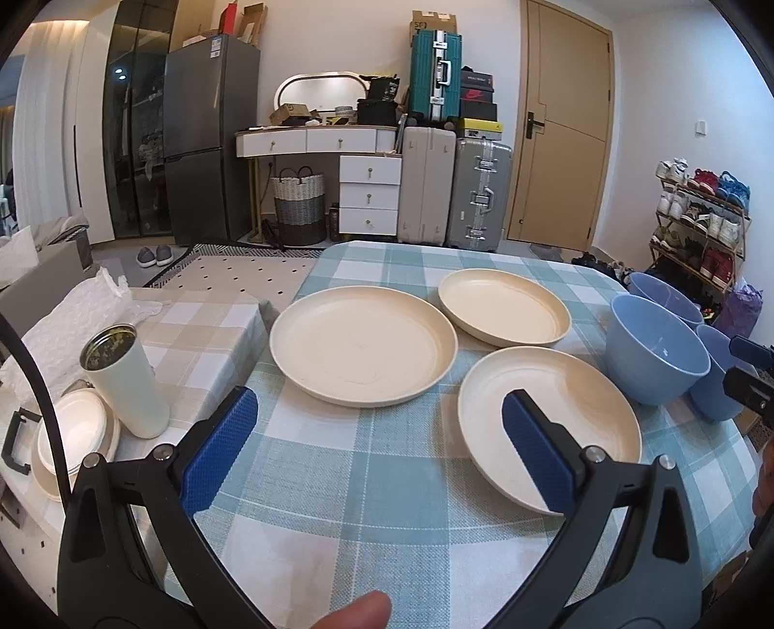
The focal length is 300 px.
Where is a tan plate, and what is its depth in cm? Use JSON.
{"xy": [353, 346], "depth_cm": 38.4}
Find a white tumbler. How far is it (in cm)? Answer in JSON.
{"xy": [130, 370], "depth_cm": 25.6}
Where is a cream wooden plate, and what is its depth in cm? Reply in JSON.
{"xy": [568, 389], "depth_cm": 30.8}
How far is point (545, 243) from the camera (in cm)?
261.7
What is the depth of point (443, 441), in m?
0.265
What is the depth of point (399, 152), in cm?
183.6
